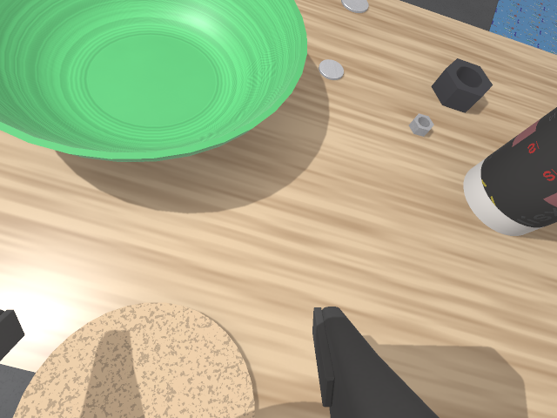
For this image, determine the depth of the nut at pixel (423,123). Use a full sentence.
The nut at pixel (423,123) has a depth from the camera of 21.7 cm.
Looking at this photo, what's the depth of the coin at pixel (331,70)? Use a full sentence.
From the lens, the coin at pixel (331,70) is about 22.3 cm away.
Is the bowl at pixel (144,73) out past 10 cm from the camera? Write 1 for yes and 0 for no.
1
Tell me how far into the scene the surface at (509,378) sits, measured from the camera. Use a full sentence.
The surface at (509,378) is at a depth of 15.7 cm.
Can you tell how far the surface at (411,347) is from the camera? Use a full sentence.
The estimated depth of the surface at (411,347) from the camera is 15.4 cm.
Depth to the surface at (36,160), please. Use a full sentence.
The scene depth at the surface at (36,160) is 15.9 cm.
How far off is the surface at (476,149) from whoever took this picture? Use a full sentence.
In this image, the depth of the surface at (476,149) is roughly 21.9 cm.
